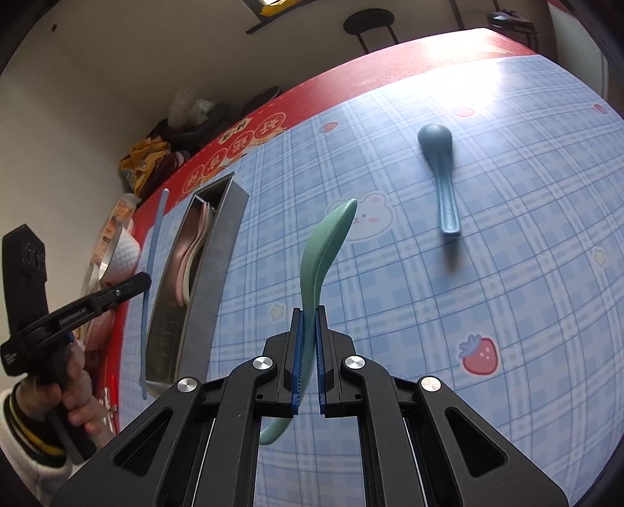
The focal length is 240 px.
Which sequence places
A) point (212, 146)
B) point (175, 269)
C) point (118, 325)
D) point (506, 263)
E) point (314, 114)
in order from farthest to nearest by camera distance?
point (212, 146) → point (118, 325) → point (314, 114) → point (175, 269) → point (506, 263)

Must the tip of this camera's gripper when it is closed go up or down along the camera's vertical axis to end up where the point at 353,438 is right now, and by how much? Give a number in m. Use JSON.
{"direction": "down", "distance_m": 0.086}

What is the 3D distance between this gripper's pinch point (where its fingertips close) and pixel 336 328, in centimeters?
5.2

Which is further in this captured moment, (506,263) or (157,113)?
(157,113)

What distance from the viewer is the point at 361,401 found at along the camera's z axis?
6.4cm

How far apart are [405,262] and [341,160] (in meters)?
0.145

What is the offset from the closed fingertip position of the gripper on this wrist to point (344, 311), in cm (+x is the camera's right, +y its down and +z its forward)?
(2.6, 0.3, 4.8)

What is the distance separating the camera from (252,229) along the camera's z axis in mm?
277

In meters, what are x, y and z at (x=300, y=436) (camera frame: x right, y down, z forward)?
(-0.005, 0.135, 0.146)

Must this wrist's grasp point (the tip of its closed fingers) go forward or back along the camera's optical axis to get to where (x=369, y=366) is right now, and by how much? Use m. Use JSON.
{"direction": "back", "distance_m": 0.054}

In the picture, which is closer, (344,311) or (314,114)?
(344,311)

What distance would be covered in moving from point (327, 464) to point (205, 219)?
309 mm

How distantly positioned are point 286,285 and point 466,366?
0.161 meters

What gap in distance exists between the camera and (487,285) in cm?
12.8

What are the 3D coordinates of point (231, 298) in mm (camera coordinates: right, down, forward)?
(-82, 42, 247)

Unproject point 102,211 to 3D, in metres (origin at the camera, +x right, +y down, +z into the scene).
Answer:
(-0.858, -0.200, 0.722)

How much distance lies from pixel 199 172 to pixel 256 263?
35.5cm

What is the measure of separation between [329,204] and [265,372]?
7.40 inches

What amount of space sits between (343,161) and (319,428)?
10.10 inches

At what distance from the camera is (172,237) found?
40.2cm

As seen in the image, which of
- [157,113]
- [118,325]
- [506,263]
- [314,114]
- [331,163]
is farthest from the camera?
[157,113]

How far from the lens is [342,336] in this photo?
0.311 feet

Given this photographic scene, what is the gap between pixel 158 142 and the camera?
83.7 centimetres

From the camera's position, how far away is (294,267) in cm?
22.0

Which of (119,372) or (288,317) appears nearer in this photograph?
(288,317)

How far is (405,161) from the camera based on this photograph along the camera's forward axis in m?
0.207

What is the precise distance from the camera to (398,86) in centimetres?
26.8
